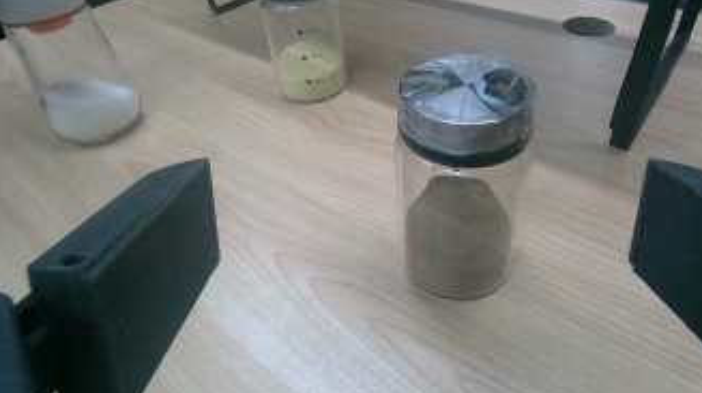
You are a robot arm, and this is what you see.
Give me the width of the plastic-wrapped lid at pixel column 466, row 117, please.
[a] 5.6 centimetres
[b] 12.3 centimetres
[a]

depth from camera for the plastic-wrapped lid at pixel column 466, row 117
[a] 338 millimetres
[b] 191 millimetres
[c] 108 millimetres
[b]

